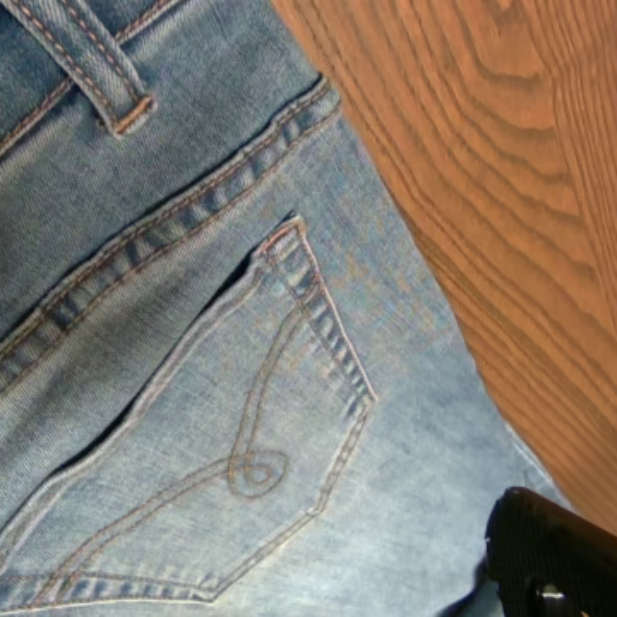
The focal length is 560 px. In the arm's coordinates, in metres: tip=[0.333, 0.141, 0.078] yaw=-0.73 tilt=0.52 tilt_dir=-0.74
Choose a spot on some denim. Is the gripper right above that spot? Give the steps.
Denim: at (62, 292)
Going straight down, the gripper lands at: (81, 311)
Gap right in the image ≈ -0.004 m
Gap up in the image ≈ 0.007 m
Image right, in the arm's axes = (cos(yaw), sin(yaw)) = (cos(-0.73), sin(-0.73)) = (0.745, -0.667)
Image up, in the arm's axes = (-sin(yaw), cos(yaw)) = (0.667, 0.745)
Move = gap right · image right + gap up · image up = -0.004 · (0.745, -0.667) + 0.007 · (0.667, 0.745) = (0.002, 0.008) m
Goal = tip + move = (0.333, 0.141) + (0.002, 0.008) = (0.335, 0.149) m
Distance to move = √(0.002² + 0.008²) = 0.008 m
Lined up (within 0.02 m)? 0.008 < 0.02, so yes
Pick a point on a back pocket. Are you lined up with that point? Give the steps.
Back pocket: at (206, 479)
Going straight down, the gripper lands at: (81, 311)
Gap right in the image ≈ 0.041 m
Gap up in the image ≈ -0.083 m
Image right, in the arm's axes = (cos(yaw), sin(yaw)) = (cos(-0.73), sin(-0.73)) = (0.745, -0.667)
Image up, in the arm's axes = (-sin(yaw), cos(yaw)) = (0.667, 0.745)
Move = gap right · image right + gap up · image up = 0.041 · (0.745, -0.667) + (-0.083) · (0.667, 0.745) = (-0.025, -0.089) m
Goal = tip + move = (0.333, 0.141) + (-0.025, -0.089) = (0.308, 0.052) m
Distance to move = √((-0.025)² + (-0.089)²) = 0.092 m
Lined up (within 0.02 m)? 0.092 ≥ 0.02, so no
